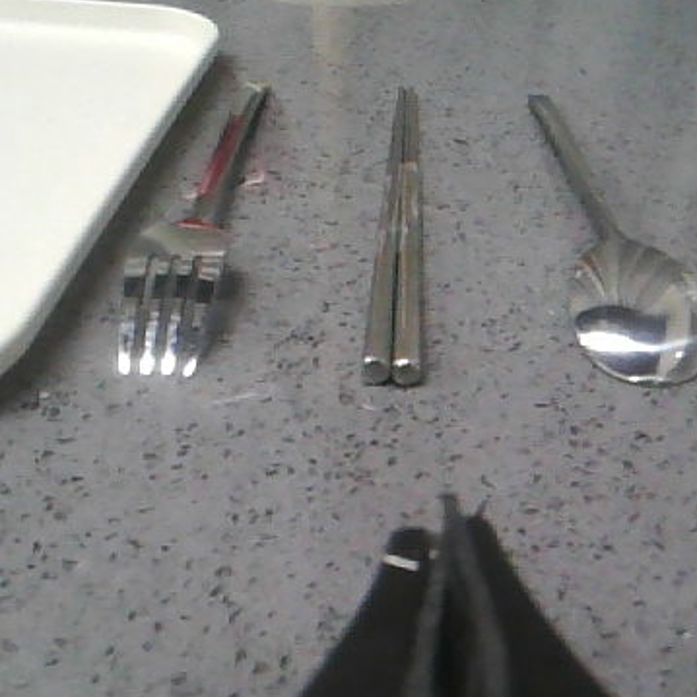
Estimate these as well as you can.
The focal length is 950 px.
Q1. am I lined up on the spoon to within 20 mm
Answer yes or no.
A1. No.

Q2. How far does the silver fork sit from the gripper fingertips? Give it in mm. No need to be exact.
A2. Around 153 mm, I'd say.

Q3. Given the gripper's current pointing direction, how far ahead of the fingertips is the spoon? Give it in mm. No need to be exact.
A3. About 140 mm.

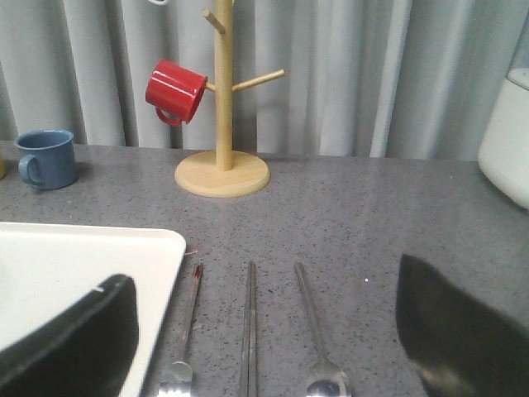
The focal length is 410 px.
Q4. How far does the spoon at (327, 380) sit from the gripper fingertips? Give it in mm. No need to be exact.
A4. Around 252 mm, I'd say.

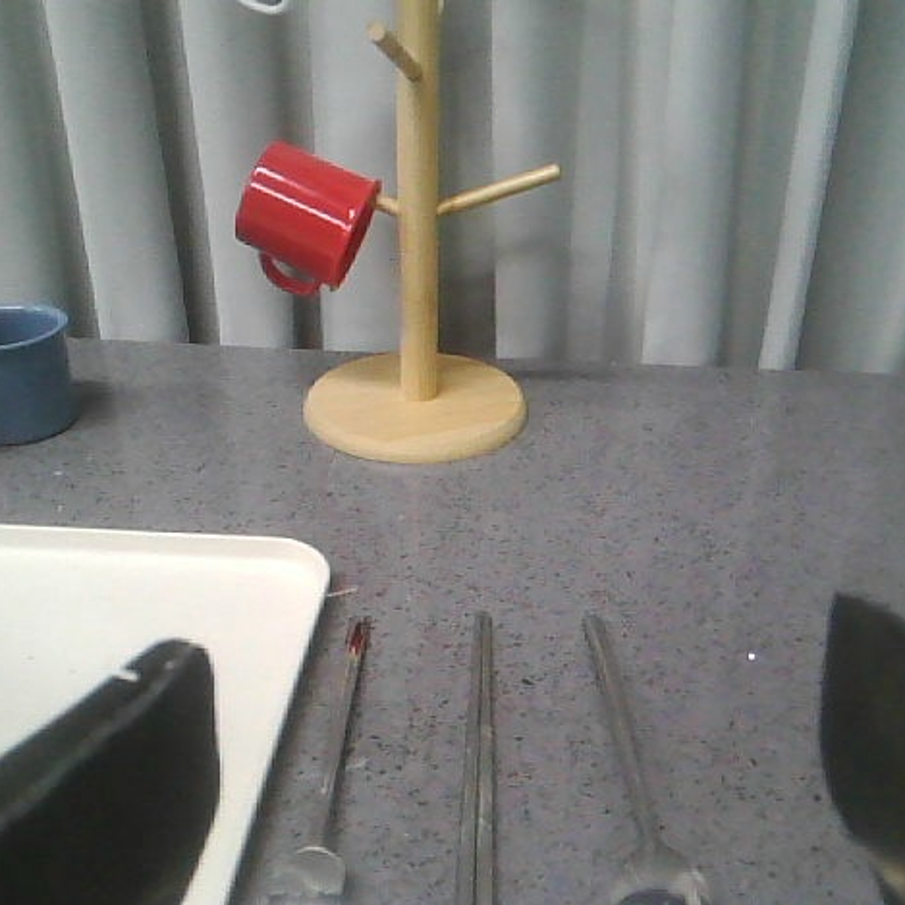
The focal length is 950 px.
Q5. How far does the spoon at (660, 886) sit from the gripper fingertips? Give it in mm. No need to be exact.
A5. Around 255 mm, I'd say.

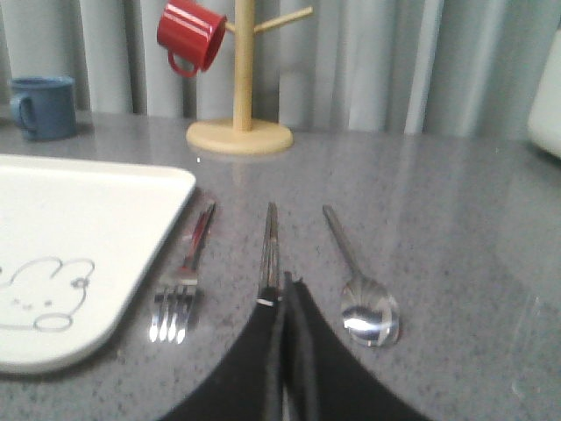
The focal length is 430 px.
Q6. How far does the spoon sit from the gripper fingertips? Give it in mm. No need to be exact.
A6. Around 165 mm, I'd say.

